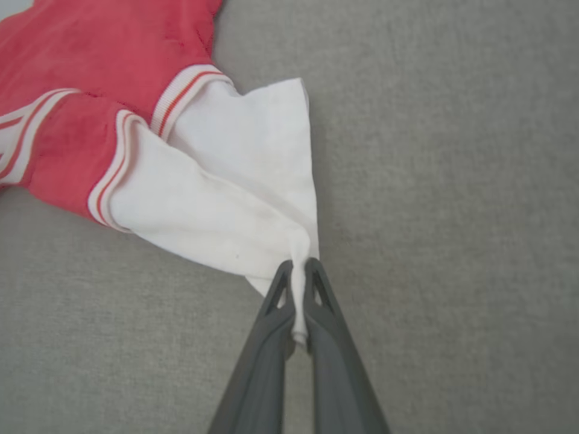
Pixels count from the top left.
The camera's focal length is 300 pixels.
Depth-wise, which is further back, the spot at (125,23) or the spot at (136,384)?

The spot at (125,23)

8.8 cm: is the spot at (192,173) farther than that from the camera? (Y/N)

Y

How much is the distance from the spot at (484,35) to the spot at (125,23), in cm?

19.6 cm

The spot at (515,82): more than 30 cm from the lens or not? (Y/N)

N

